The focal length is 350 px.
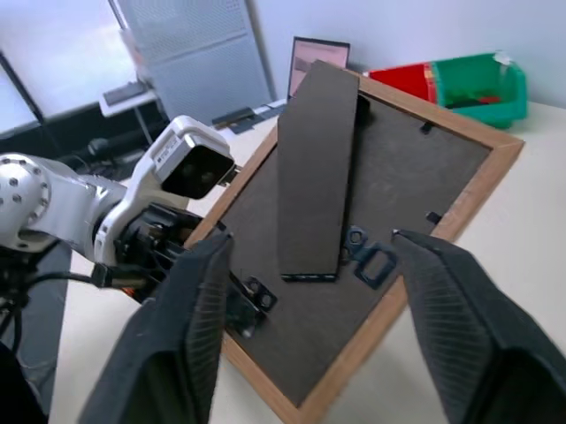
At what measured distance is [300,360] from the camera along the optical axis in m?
0.16

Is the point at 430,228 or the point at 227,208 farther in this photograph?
the point at 227,208

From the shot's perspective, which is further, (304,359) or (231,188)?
(231,188)

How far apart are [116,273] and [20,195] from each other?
0.11 meters

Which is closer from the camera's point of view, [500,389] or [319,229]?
[500,389]

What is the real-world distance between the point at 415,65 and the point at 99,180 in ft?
1.89

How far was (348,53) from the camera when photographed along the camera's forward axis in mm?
871

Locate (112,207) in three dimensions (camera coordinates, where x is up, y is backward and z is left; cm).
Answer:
(0.3, -24.8, 11.8)

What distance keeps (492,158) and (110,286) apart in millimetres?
200

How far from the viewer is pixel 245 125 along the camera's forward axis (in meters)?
0.81

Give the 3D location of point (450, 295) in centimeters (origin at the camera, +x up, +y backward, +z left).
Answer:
(-1.7, -7.0, -3.5)

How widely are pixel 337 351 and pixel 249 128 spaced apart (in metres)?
0.70

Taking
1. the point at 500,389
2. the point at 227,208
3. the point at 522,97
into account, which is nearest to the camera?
the point at 500,389

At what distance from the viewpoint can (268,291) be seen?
179mm

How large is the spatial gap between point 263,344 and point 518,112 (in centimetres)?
50.5

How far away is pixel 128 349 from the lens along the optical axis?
6.0 cm

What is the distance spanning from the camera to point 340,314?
0.520 feet

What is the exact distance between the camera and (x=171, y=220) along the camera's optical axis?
0.706 feet

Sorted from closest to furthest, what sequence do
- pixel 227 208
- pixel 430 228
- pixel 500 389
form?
pixel 500 389, pixel 430 228, pixel 227 208

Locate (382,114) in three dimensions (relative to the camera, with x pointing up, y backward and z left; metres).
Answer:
(0.049, -0.176, -0.053)

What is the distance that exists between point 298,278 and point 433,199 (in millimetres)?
73

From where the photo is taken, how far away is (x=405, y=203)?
158 millimetres

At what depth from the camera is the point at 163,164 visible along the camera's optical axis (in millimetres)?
221
